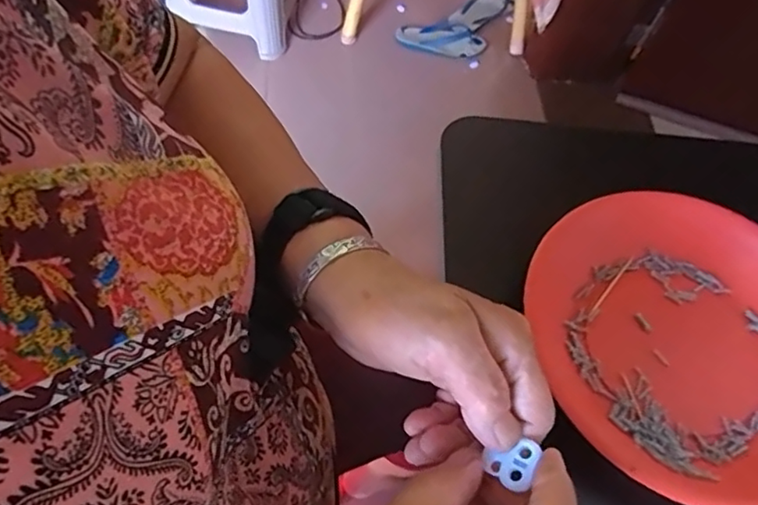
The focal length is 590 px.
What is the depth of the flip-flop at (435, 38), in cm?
161.9
